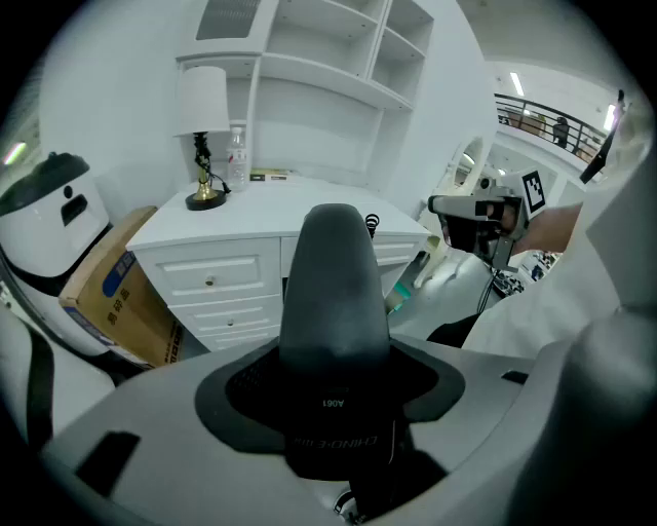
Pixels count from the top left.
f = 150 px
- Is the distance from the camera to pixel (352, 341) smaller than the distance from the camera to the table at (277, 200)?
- yep
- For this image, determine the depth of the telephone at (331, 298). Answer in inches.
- The depth is 4 in.
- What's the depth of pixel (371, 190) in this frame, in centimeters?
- It's 89 cm away.
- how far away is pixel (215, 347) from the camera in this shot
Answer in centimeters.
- Roughly 55 cm from the viewpoint.
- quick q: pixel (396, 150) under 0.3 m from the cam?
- nope
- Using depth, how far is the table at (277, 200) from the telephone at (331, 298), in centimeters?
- roughly 47 cm
